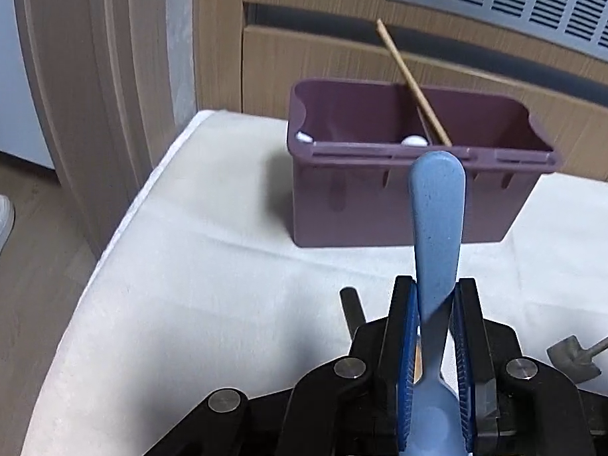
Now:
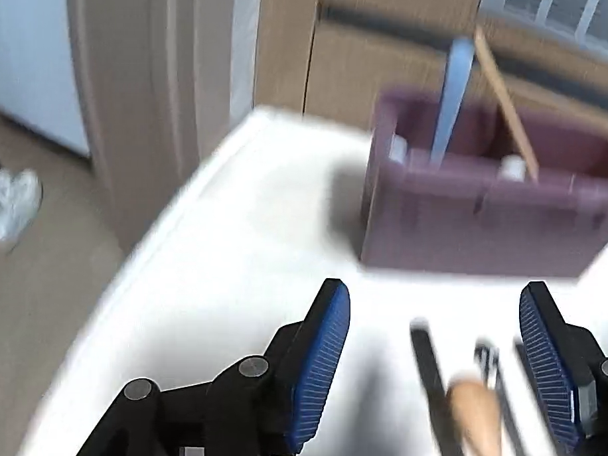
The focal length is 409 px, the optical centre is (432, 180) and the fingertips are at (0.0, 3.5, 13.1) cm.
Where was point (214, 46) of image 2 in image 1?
[151, 58]
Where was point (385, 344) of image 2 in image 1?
[316, 315]
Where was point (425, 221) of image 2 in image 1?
[350, 198]
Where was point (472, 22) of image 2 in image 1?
[383, 6]
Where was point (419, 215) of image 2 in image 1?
[346, 193]
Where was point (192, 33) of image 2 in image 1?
[130, 50]
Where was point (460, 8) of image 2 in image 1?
out of view
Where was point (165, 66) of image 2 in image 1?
[111, 79]
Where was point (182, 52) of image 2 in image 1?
[124, 68]
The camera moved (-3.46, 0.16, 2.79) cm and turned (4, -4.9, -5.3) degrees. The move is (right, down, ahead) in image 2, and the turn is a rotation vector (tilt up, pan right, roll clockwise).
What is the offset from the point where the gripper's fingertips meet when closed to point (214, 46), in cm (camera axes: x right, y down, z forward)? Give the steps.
Match in image 1: (151, 58)
Lens distortion: too large to triangulate
Estimated depth: about 27.4 cm
Right of the camera: about -17.0 cm
Down from the camera: about -10.5 cm
Offset = (right, down, depth) - fingertips = (-17.0, -10.5, 27.4) - (0.0, 3.5, 13.1) = (-17.0, -14.0, 14.3) cm
Between the fingers? no
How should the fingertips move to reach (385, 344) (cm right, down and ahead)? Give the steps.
Match in image 1: (316, 315)
Lens distortion: too large to triangulate
Estimated depth: about 23.3 cm
Right of the camera: about -2.9 cm
Down from the camera: about 9.9 cm
Offset = (right, down, depth) - fingertips = (-2.9, 9.9, 23.3) - (0.0, 3.5, 13.1) = (-2.9, 6.4, 10.2) cm
Between the fingers? no
